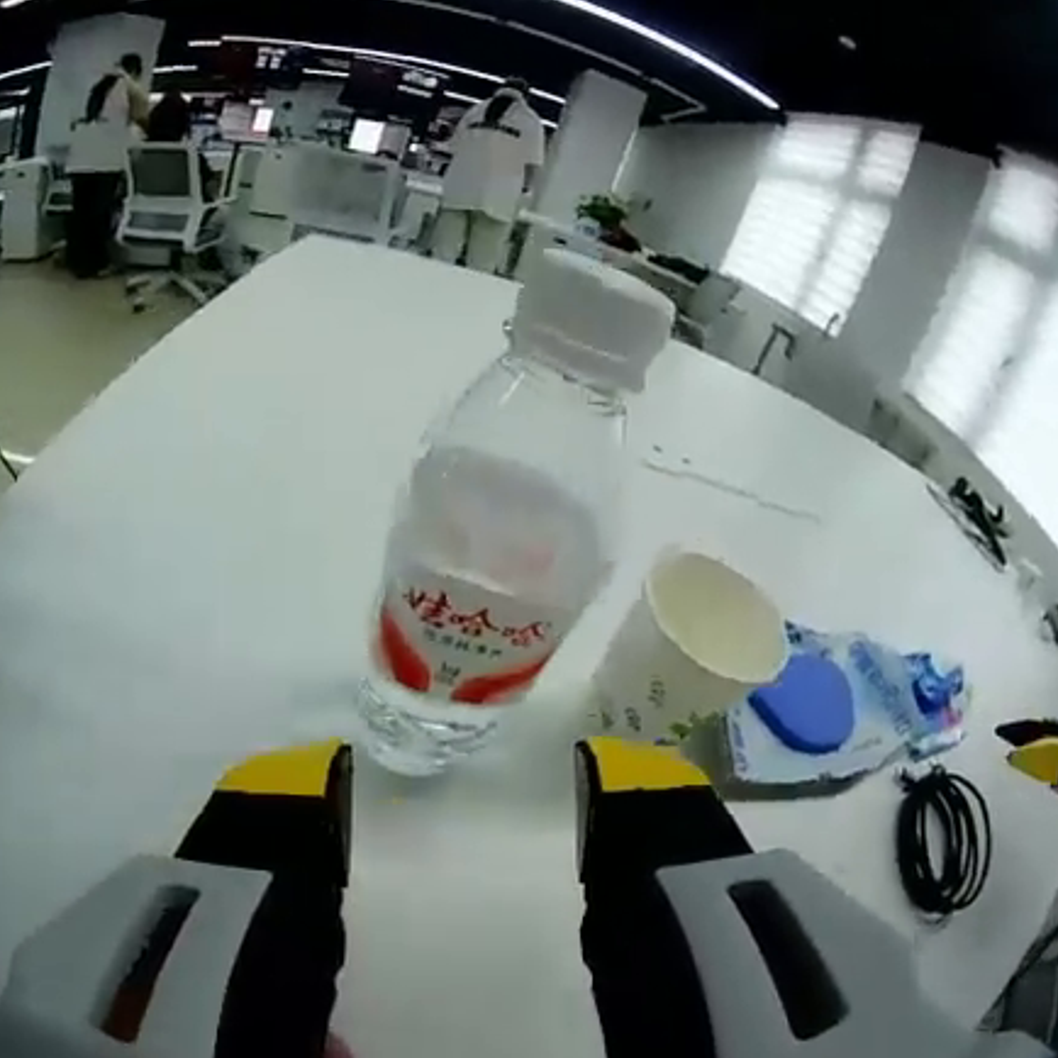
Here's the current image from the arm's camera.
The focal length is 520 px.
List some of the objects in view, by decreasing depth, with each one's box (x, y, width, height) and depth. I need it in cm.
- green potted plant: [575, 195, 61, 54]; 311.1 cm
- white office chair: [675, 273, 69, 80]; 286.4 cm
- computer monitor: [346, 117, 42, 37]; 244.1 cm
- computer monitor: [219, 100, 35, 39]; 222.2 cm
- white office chair: [117, 144, 117, 168]; 178.8 cm
- white paper cup: [595, 551, 192, 193]; 21.1 cm
- clear plastic water bottle: [358, 249, 315, 526]; 10.6 cm

